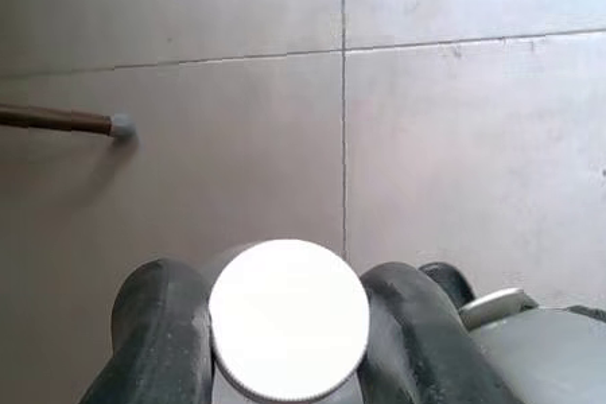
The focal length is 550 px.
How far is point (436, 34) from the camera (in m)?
0.607
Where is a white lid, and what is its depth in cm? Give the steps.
Pixel: (290, 309)
Endpoints: (212, 320), (368, 320)
Size in the image = 368 − 212 = 156 px
Actual size ≈ 2.6 cm
Depth = focal length × actual size ÷ size in the image = 550 × 2.6 ÷ 156 = 9.2 cm
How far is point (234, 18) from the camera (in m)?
0.656
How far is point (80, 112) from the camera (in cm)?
68.2
